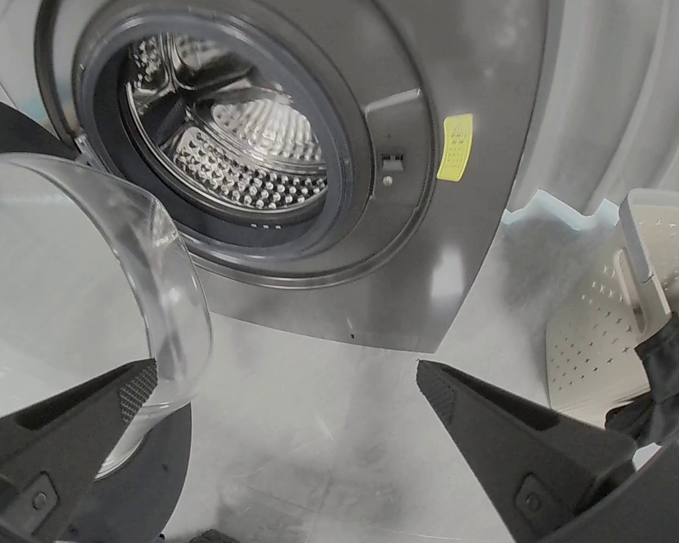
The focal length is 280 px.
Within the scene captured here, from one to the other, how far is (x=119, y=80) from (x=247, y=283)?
1.150 feet

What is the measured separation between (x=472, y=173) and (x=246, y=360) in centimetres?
59.0

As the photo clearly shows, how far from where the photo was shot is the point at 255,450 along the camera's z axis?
513 mm

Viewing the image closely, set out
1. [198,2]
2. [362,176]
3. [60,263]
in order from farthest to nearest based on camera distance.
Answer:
[60,263], [362,176], [198,2]

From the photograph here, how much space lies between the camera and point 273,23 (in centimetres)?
13.2

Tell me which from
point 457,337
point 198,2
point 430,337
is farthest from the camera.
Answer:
point 457,337

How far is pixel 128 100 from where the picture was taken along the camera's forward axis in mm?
241

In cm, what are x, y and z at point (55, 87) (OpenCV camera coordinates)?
(-31.1, -19.8, 16.9)

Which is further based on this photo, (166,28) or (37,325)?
(37,325)

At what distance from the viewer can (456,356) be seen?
22.78 inches

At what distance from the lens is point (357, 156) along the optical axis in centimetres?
21.8

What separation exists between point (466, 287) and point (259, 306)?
368 mm

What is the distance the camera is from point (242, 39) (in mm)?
139

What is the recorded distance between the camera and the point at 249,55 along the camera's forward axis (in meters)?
0.148

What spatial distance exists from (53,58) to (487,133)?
0.409 metres

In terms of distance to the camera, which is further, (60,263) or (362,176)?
(60,263)

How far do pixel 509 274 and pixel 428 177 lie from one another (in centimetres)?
56.3

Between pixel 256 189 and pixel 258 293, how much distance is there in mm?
182

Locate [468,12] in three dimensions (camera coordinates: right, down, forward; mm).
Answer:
(80, -135, 112)

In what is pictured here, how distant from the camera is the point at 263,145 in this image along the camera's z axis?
493 mm

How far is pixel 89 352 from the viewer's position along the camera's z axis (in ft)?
2.134

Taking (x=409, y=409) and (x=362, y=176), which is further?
(x=409, y=409)

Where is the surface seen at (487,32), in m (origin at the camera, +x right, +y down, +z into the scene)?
(0.092, -0.128, 0.120)
